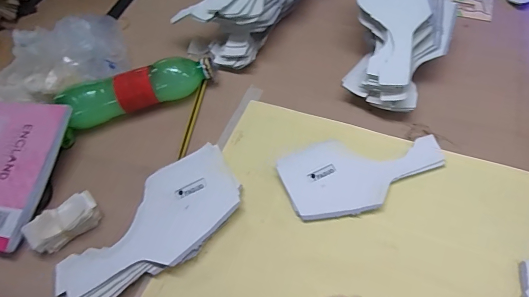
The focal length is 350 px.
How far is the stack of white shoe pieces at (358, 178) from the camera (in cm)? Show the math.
Endpoints: (283, 186), (444, 161)
Actual size ≈ 20.0 cm
Size in the image = √((444 − 283)² + (186 − 161)²) = 163 px
Depth = focal length × actual size / size in the image = 350 × 20.0 / 163 = 42.9 cm
